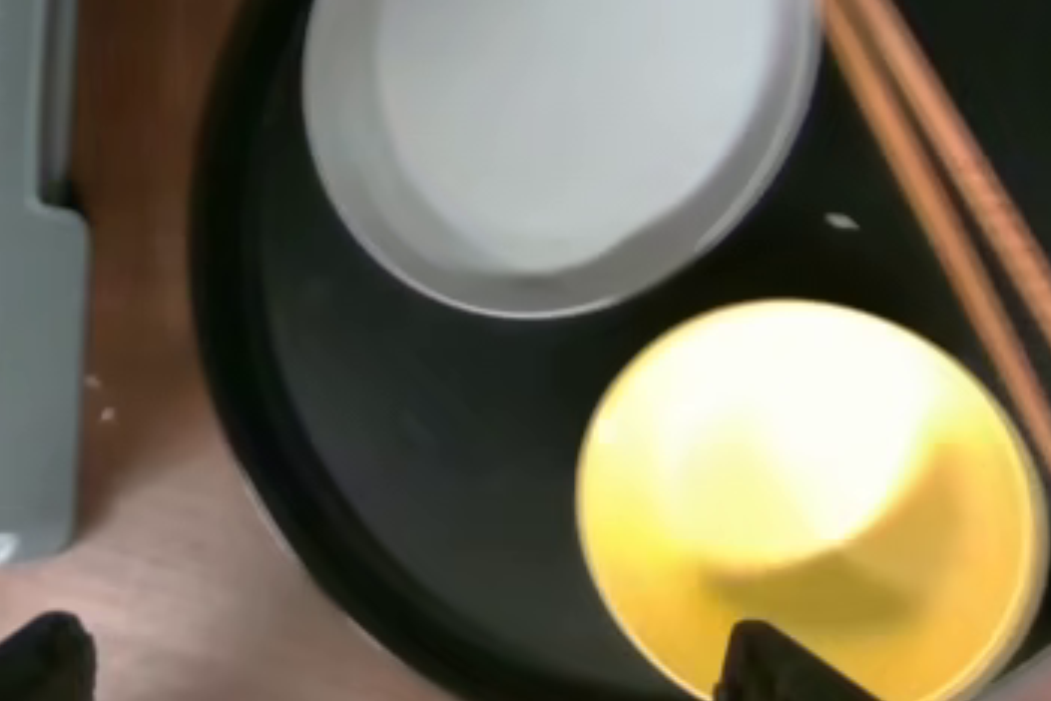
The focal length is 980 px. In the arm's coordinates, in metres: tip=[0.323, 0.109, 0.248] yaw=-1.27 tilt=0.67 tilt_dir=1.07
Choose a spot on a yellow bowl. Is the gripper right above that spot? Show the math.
Yellow bowl: pixel (815, 501)
Where the gripper would land: (773, 444)
Gap right in the picture ≈ 0.012 m
Gap up in the picture ≈ -0.017 m
Picture right, in the arm's axes = (cos(yaw), sin(yaw)) = (cos(-1.27), sin(-1.27)) = (0.296, -0.955)
Picture up, in the arm's axes = (-sin(yaw), cos(yaw)) = (0.955, 0.296)
Move = gap right × picture right + gap up × picture up = 0.012 × (0.296, -0.955) + (-0.017) × (0.955, 0.296) = (-0.013, -0.016) m
New position = tip + move = (0.323, 0.109) + (-0.013, -0.016) = (0.310, 0.093) m
Length of the move = √((-0.013)² + (-0.016)²) = 0.021 m
Lined up (within 0.02 m)? 0.021 ≥ 0.02, so no
